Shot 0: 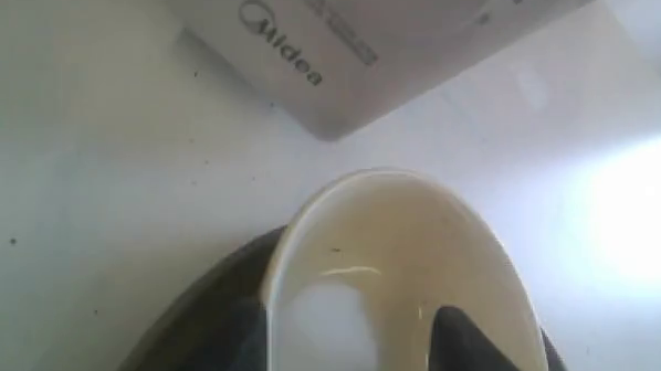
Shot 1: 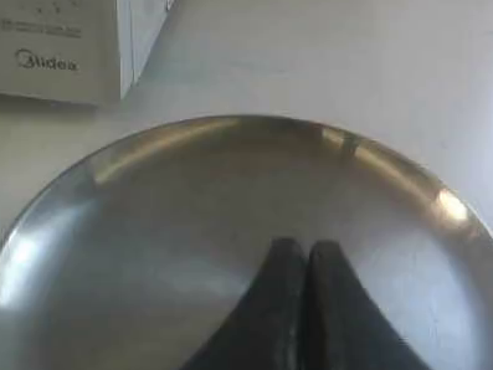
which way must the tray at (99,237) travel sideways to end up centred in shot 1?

right

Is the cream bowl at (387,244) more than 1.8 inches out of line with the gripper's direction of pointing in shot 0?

no

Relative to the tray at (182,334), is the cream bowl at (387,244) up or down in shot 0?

up

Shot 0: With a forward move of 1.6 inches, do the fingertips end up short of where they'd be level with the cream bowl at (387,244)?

yes

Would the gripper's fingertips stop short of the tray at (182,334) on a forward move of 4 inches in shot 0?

no

